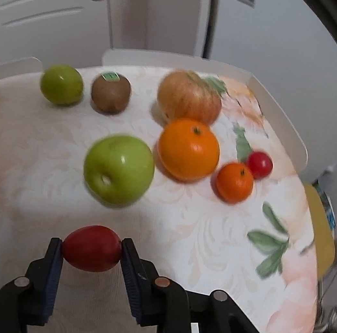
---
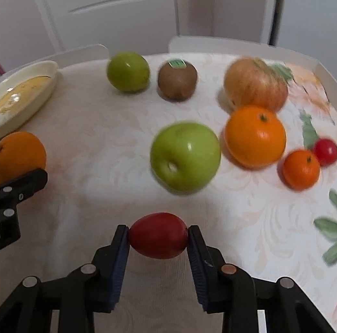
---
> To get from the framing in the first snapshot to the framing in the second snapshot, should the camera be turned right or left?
left
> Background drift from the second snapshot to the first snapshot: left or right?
left
